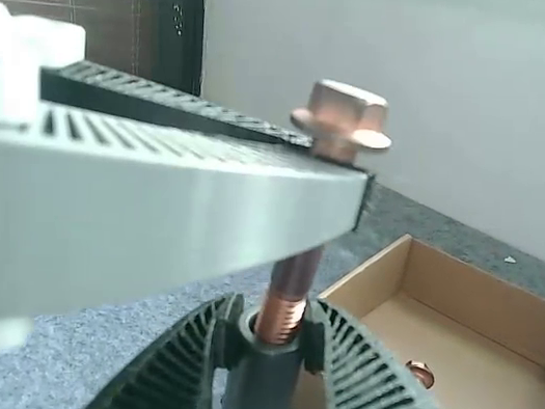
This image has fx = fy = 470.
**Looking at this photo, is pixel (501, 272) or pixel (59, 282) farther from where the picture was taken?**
pixel (501, 272)

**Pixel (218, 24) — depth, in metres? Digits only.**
0.733

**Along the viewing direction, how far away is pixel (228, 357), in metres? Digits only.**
0.114

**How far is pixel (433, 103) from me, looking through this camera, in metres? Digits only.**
0.500

